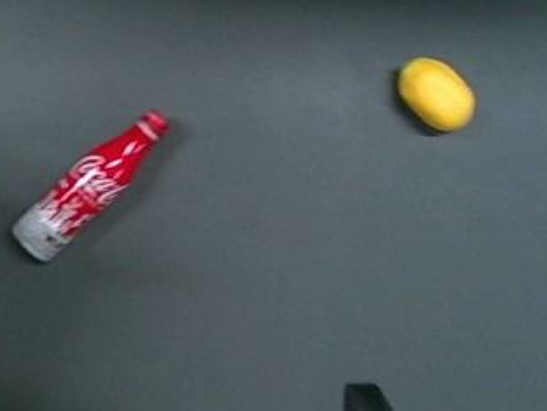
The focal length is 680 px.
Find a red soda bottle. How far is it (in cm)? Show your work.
Pixel: (100, 174)
Edge pixels: (27, 249), (160, 115)
Size in the image = √((160 - 27)² + (249 - 115)²) = 189 px
Real size ≈ 19.3 cm
Depth = focal length × real size / size in the image = 680 × 19.3 / 189 = 69.4 cm
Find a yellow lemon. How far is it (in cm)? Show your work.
Pixel: (439, 95)
Edge pixels: (407, 64), (466, 124)
Size in the image = √((466 - 407)² + (124 - 64)²) = 84 px
Real size ≈ 8.5 cm
Depth = focal length × real size / size in the image = 680 × 8.5 / 84 = 68.8 cm
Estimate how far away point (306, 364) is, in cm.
71.3
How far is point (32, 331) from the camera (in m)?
0.724
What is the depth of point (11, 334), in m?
0.725
